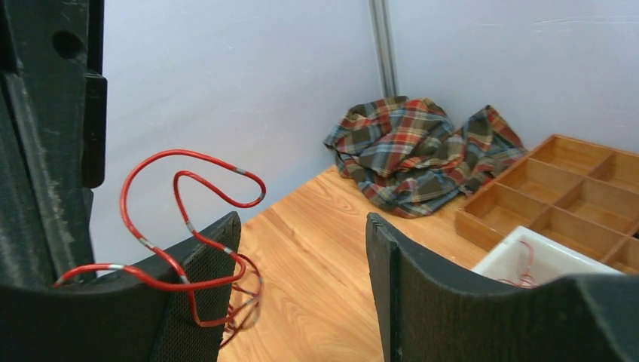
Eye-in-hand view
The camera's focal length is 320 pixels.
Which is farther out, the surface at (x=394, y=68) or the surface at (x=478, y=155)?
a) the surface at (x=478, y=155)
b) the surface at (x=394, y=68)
b
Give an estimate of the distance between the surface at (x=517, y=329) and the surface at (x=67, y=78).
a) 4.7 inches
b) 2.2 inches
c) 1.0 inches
a
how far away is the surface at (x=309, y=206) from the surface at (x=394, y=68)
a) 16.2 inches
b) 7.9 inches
a
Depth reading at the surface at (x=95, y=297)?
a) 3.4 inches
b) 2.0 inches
b
